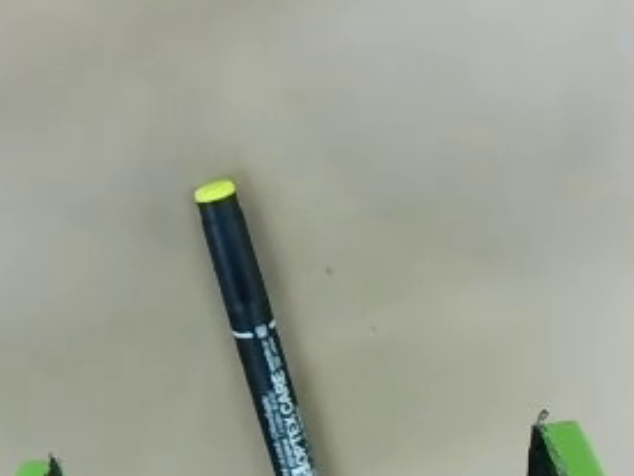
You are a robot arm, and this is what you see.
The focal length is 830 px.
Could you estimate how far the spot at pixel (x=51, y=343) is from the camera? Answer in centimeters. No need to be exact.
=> I'd estimate 20cm.
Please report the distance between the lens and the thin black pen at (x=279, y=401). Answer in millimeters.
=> 194mm, roughly.
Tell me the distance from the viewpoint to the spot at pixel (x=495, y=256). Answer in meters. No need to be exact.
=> Its depth is about 0.19m.
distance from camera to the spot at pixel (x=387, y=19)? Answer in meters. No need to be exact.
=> I'd say 0.18m.
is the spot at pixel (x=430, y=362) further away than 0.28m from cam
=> no
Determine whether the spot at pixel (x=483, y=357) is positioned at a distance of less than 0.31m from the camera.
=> yes
